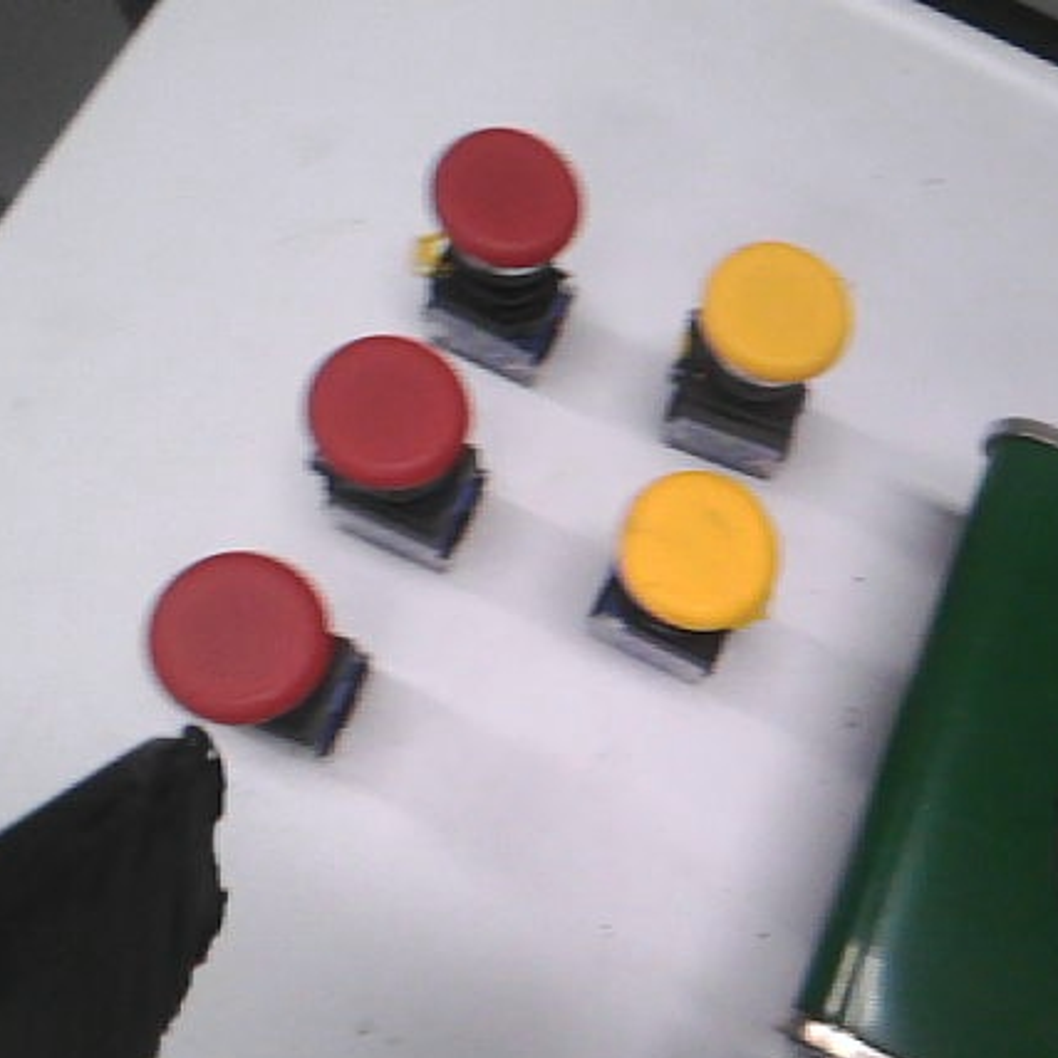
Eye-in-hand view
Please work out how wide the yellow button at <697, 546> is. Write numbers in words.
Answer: four centimetres
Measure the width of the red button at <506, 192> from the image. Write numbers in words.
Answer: four centimetres
